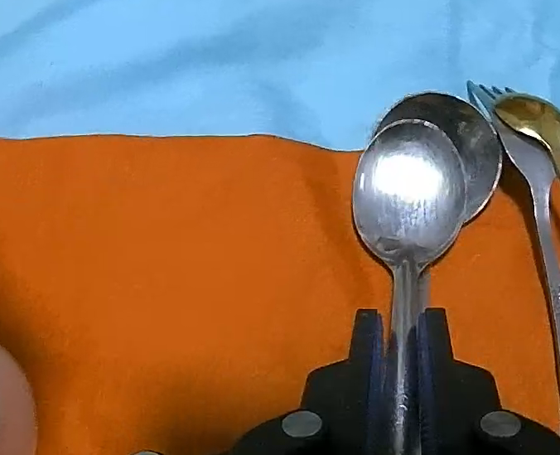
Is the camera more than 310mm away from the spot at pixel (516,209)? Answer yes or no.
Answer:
no
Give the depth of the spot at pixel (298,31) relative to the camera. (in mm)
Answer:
I'd say 191mm.
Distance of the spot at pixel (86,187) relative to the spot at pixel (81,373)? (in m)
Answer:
Somewhere around 0.057m.
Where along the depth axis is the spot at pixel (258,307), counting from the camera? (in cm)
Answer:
Around 13.4cm.
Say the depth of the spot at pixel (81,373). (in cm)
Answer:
About 12.2cm from the camera.
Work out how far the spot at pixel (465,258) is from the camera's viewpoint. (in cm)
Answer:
Close to 14.3cm.
